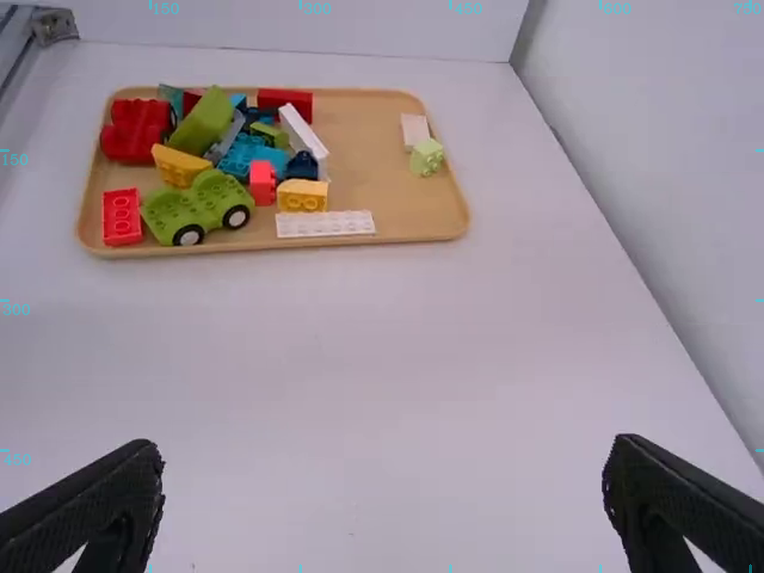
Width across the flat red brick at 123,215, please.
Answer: 1.3 inches
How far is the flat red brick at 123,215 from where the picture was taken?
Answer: 17.0 inches
